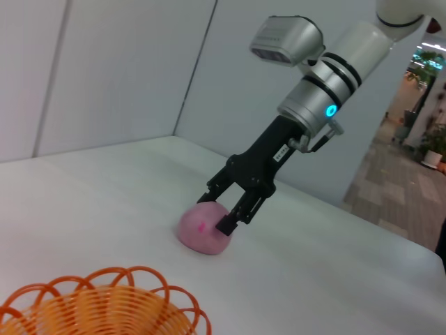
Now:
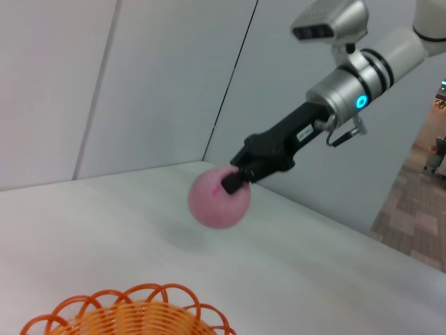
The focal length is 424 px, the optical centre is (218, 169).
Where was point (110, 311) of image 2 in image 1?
[70, 299]
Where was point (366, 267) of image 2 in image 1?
[337, 240]
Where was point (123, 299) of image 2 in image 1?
[85, 285]
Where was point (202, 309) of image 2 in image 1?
[171, 291]
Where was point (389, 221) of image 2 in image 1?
[358, 192]
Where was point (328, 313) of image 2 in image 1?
[300, 288]
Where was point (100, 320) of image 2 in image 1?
[58, 309]
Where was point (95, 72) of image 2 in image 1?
[51, 41]
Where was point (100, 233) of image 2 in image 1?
[61, 214]
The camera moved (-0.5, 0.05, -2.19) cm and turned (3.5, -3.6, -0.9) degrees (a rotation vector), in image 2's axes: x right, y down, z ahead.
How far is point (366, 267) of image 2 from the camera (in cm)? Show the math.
Match in image 1: (337, 240)
Lens distortion: small
With the camera's turn undone = (337, 240) rotated by (-3.5, 3.6, 0.9) degrees = (367, 271)
Disparity in y = 271 - 267 = 4 px, too small to triangulate
Depth by eye ~ 67.3 cm
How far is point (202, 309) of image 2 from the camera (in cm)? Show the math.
Match in image 1: (171, 291)
Lens distortion: small
With the camera's turn undone = (171, 291) rotated by (-3.5, 3.6, 0.9) degrees = (195, 318)
Disparity in y = 318 - 309 = 9 px, too small to triangulate
Depth by eye ~ 42.2 cm
